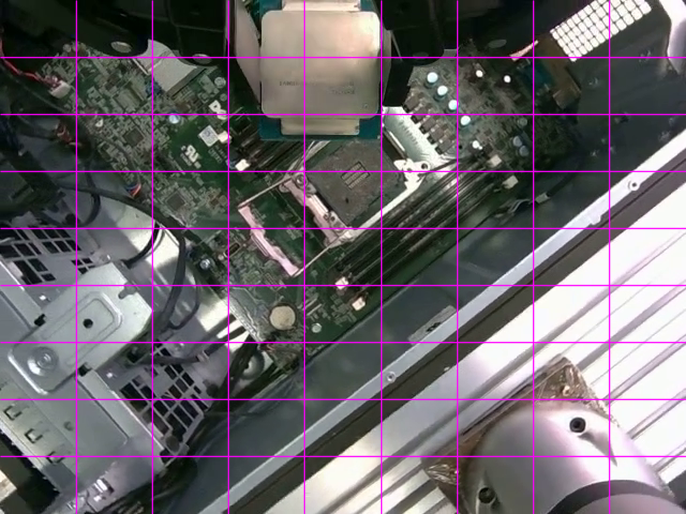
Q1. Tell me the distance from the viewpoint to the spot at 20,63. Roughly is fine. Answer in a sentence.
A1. Judging by eye, the spot at 20,63 is 30 centimeters from the camera.

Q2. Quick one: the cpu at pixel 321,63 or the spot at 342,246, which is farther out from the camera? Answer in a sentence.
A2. Between the cpu at pixel 321,63 and the spot at 342,246, the one that lies farther from the camera is the spot at 342,246.

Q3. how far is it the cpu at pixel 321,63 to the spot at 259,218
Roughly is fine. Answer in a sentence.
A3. Taking depth into account, the cpu at pixel 321,63 and the spot at 259,218 are 19 centimeters apart.

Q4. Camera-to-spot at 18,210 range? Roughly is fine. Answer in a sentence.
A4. Along the camera's viewing axis, the spot at 18,210 is 27 centimeters out.

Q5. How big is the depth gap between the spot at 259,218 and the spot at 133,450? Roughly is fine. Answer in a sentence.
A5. The camera's distance to the spot at 259,218 is greater than its distance to the spot at 133,450 by 7 centimeters.

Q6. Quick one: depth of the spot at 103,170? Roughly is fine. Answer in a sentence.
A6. In this image, the depth of the spot at 103,170 is roughly 34 centimeters.

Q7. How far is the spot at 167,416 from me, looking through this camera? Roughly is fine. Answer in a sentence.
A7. From the viewpoint of this photo, the spot at 167,416 is 29 centimeters away.

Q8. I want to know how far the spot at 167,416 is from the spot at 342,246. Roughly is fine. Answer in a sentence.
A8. The direct distance between the spot at 167,416 and the spot at 342,246 works out to 17 centimeters.

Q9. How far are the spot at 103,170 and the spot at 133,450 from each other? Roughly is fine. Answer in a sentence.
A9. The segment joining the spot at 103,170 and the spot at 133,450 has a length of 21 centimeters.

